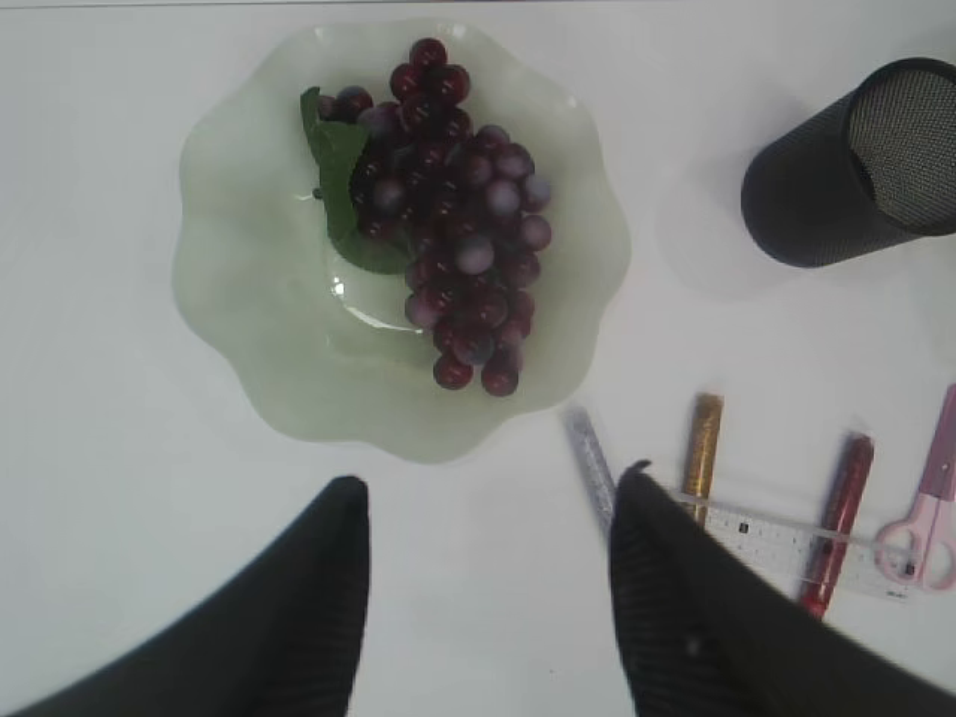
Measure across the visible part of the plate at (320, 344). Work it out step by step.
Real span ≈ 21.3 cm
Opposite edges: (182, 223), (629, 255)
Span in pixels = √((629 - 182)² + (255 - 223)²) = 448 px
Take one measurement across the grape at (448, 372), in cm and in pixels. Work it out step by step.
Real span ≈ 1.8 cm
Opposite edges: (434, 364), (468, 383)
Span in pixels = √((468 - 434)² + (383 - 364)²) = 39 px
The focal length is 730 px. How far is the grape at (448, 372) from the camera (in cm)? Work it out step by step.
Distance = focal length × real span / span in pixels = 730 × 1.8 / 39 = 33.7 cm
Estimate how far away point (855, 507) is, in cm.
41.5
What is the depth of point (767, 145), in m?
0.433
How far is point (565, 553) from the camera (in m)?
0.402
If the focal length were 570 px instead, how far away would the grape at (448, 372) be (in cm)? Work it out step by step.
Distance = focal length × real span / span in pixels = 570 × 1.8 / 39 = 26.3 cm
